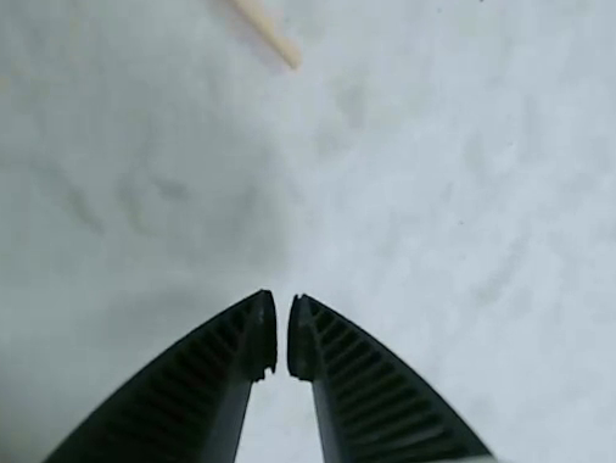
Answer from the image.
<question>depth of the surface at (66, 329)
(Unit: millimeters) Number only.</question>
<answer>147</answer>
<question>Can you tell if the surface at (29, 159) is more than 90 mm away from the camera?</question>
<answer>yes</answer>
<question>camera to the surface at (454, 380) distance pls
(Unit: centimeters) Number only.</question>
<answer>17.1</answer>
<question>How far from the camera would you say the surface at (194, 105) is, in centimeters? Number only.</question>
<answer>15.1</answer>
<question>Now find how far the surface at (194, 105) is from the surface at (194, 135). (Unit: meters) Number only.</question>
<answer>0.008</answer>
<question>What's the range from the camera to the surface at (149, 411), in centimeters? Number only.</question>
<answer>9.4</answer>
